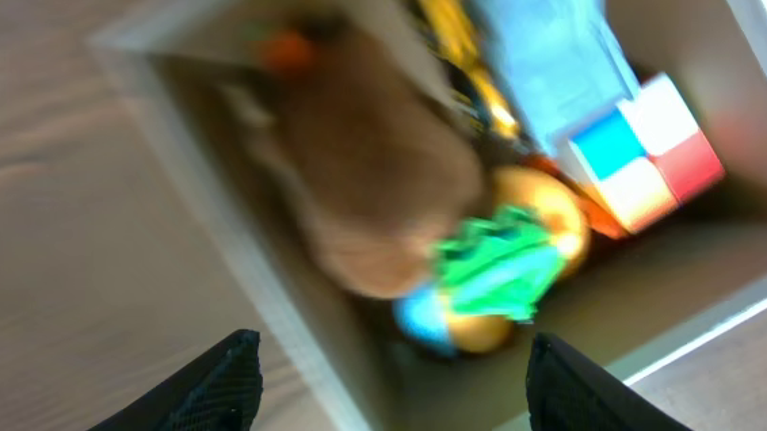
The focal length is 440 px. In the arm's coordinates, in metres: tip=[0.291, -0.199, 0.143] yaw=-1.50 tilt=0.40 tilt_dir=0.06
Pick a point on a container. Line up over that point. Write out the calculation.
Container: at (722, 259)
Going straight down, the gripper lands at: (382, 270)
Gap right in the image ~ 0.135 m
Gap up in the image ~ 0.006 m
Image right, in the arm's axes = (cos(yaw), sin(yaw)) = (cos(-1.50), sin(-1.50)) = (0.071, -0.997)
Image up, in the arm's axes = (-sin(yaw), cos(yaw)) = (0.997, 0.071)
Move = gap right * image right + gap up * image up = 0.135 * (0.071, -0.997) + 0.006 * (0.997, 0.071) = (0.016, -0.134) m
Target = tip + move = (0.291, -0.199) + (0.016, -0.134) = (0.307, -0.333) m
Distance to move = sqrt(0.016**2 + (-0.134)**2) = 0.135 m
Lined up before the move (within 0.02 m)? 0.135 >= 0.02, so no
